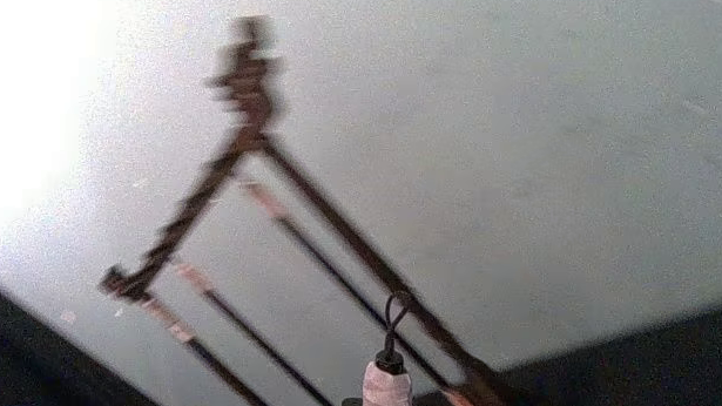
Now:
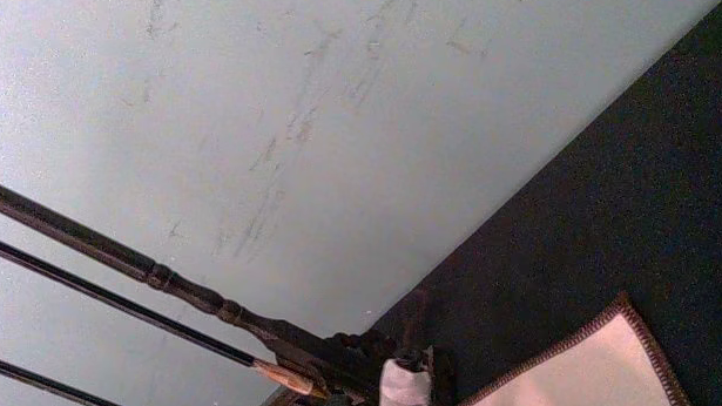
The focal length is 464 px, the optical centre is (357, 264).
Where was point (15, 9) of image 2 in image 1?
[330, 27]
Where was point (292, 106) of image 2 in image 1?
[527, 167]
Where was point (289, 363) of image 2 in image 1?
[475, 399]
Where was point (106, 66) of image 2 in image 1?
[379, 88]
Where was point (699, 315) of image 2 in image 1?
out of view
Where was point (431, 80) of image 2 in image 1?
[671, 186]
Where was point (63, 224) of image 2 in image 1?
[354, 234]
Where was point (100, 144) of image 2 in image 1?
[340, 145]
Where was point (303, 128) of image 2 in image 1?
[527, 188]
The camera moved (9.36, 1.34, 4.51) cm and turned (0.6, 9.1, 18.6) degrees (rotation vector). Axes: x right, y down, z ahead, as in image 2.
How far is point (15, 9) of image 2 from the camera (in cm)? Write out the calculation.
In image 1: (330, 27)
Lens distortion: small
With the camera's turn undone = (330, 27) rotated by (-0.6, -9.1, -18.6) degrees = (180, 58)
Shift in x = 180 − 15 = 165 px
Pixels from centre = 180 − 357 = -177 px
Depth = (focal length × move right − pixels from centre × move ahead) / shift = (464 × 9.36 − (-177) × 4.51) / 165 = (4343.04 − (-798.27)) / 165 = 5141.31 / 165 = 31.2 cm
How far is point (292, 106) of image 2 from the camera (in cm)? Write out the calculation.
In image 1: (527, 167)
Lens distortion: small
With the camera's turn undone = (527, 167) rotated by (-0.6, -9.1, -18.6) degrees = (412, 140)
Shift in x = 412 − 292 = 120 px
Pixels from centre = 412 − 357 = 55 px
Depth = (focal length × move right − pixels from centre × move ahead) / shift = (464 × 9.36 − 55 × 4.51) / 120 = (4343.04 − 248.05) / 120 = 4094.99 / 120 = 34.1 cm
